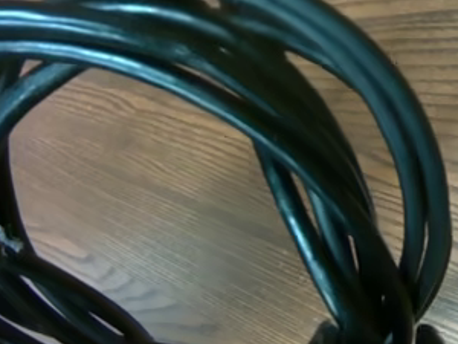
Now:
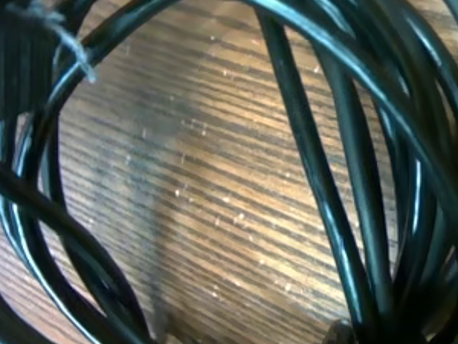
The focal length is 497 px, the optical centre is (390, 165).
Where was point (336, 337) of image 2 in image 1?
on the gripper
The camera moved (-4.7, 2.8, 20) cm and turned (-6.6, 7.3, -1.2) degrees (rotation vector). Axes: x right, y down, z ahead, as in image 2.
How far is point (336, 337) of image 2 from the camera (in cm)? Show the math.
Match in image 1: it moves with the camera, so can't triangulate
Depth by eye ≈ 8.5 cm
